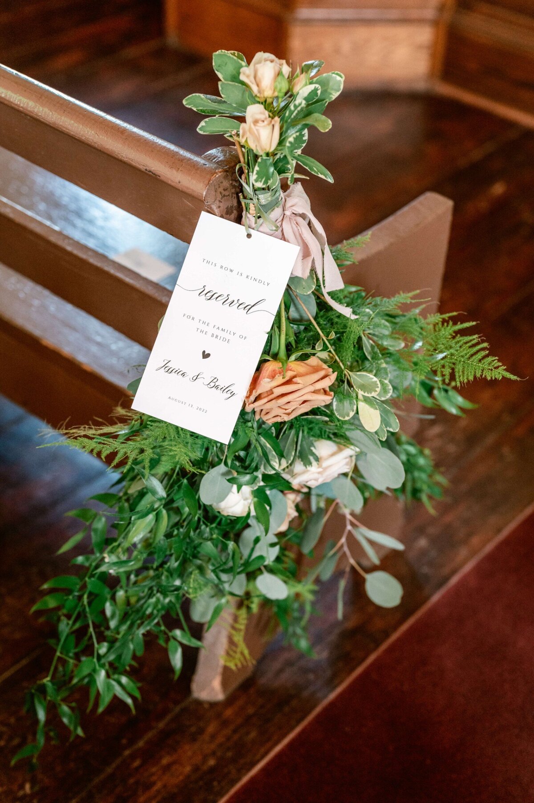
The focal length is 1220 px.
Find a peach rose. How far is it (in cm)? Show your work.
Position in the image: (289, 389)
Edge pixels: (244, 403), (335, 375)
Apparent span = sqrt((335 - 244)^2 + (403 - 375)^2) = 95 px
Real span: about 8.9 cm
Depth = focal length * real span / apparent span = 1220 * 8.9 / 95 = 114.3 cm
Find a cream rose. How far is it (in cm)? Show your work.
Position in the image: (321, 467)
Edge pixels: (290, 482), (354, 449)
Apparent span = sqrt((354 - 290)^2 + (482 - 449)^2) = 72 px
Real span: about 7.4 cm
Depth = focal length * real span / apparent span = 1220 * 7.4 / 72 = 125.4 cm
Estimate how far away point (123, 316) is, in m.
1.38
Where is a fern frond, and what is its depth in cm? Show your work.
Position in the image: (459, 353)
Edge pixels: (425, 335), (516, 378)
Apparent span = sqrt((516 - 425)^2 + (378 - 335)^2) = 101 px
Real span: about 10.2 cm
Depth = focal length * real span / apparent span = 1220 * 10.2 / 101 = 123.2 cm
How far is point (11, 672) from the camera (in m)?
1.61
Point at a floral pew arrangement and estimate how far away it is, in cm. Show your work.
Position in the image: (274, 451)
Edge pixels: (33, 759), (341, 79)
Apparent span = sqrt((341 - 33)^2 + (759 - 79)^2) = 747 px
Real span: about 76.9 cm
Depth = focal length * real span / apparent span = 1220 * 76.9 / 747 = 125.6 cm
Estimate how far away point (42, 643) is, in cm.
164.7
